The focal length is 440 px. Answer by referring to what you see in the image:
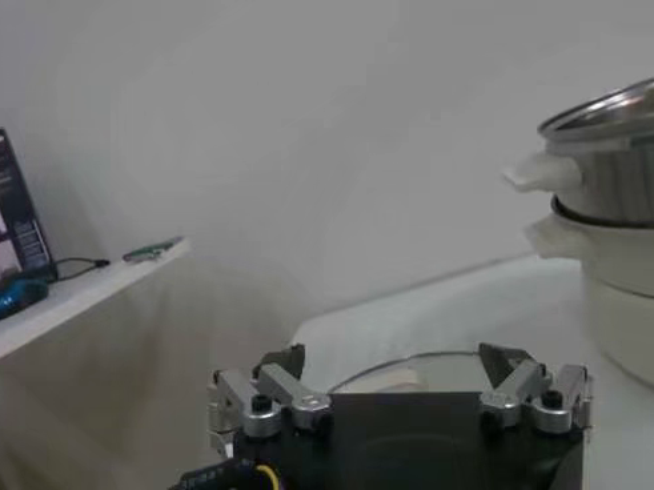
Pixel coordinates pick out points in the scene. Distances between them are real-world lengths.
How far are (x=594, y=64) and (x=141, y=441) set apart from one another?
3.578 ft

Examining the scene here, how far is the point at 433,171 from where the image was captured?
675mm

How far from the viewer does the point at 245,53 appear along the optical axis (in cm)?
68.6

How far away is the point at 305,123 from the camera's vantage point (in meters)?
0.696

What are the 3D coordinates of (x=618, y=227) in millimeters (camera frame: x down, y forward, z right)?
(-13, 286, 204)

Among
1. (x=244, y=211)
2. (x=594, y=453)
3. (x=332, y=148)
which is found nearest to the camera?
(x=594, y=453)

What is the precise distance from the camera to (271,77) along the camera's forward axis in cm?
68.8

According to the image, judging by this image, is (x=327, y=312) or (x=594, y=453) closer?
(x=594, y=453)

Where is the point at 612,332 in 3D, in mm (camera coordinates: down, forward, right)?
(72, 339, 237)

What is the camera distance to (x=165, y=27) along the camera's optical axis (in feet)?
2.296

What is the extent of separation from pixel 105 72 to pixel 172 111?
122 millimetres

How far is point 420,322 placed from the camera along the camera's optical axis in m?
0.594

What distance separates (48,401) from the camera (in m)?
0.981

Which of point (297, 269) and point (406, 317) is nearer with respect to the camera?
point (406, 317)

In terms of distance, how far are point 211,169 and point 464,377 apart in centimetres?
52.8

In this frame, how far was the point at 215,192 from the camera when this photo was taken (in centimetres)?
76.3

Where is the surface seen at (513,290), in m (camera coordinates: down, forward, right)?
(0.063, 0.582, 0.258)

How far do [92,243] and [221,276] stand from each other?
25.0 centimetres

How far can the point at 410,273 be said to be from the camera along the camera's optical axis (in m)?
0.731

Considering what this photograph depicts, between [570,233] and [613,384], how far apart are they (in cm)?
13.7

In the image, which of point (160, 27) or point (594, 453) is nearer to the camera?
point (594, 453)

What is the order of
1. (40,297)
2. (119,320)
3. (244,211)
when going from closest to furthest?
(40,297), (244,211), (119,320)

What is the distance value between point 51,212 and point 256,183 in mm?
398
